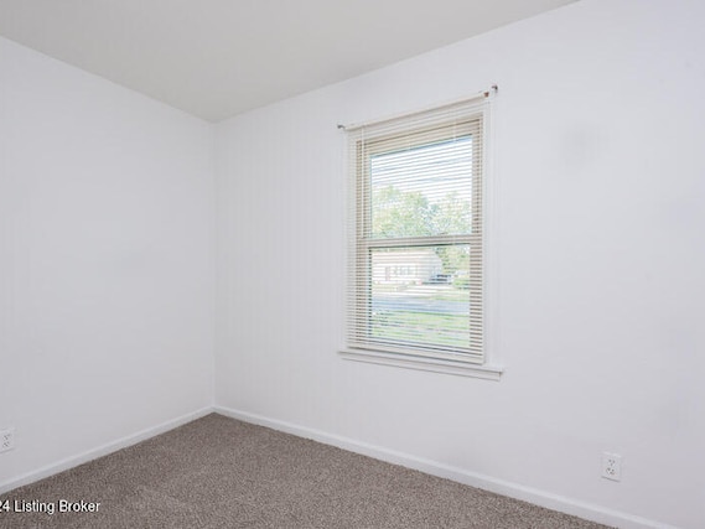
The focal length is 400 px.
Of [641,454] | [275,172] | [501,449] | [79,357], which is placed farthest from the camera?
[275,172]

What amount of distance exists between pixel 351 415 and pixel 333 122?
200 cm

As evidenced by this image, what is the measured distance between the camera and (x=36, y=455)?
2294mm

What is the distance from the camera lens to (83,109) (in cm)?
255

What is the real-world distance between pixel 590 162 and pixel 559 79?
1.51 feet

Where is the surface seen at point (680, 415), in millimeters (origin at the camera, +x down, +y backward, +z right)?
(655, -1691, 1423)

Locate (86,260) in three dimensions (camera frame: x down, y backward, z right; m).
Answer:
(-0.02, -2.54, -1.69)

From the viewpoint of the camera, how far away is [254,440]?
281cm

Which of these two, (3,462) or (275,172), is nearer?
(3,462)

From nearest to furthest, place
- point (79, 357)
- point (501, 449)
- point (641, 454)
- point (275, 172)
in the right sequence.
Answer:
point (641, 454), point (501, 449), point (79, 357), point (275, 172)

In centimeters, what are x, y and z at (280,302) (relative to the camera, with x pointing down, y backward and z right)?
(29, -301, -54)

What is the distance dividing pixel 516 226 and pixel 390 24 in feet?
4.13

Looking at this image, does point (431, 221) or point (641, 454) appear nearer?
point (641, 454)

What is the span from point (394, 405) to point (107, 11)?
265 cm

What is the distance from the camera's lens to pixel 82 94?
2.54 metres

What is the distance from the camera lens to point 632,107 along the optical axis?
1.81 meters

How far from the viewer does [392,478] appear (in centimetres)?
227

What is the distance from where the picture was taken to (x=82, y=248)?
8.28 ft

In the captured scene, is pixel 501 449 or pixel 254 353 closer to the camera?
pixel 501 449

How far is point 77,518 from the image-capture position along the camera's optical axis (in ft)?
6.32

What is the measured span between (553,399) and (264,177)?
96.5 inches

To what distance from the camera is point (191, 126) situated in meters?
3.26

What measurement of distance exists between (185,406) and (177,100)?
7.78ft
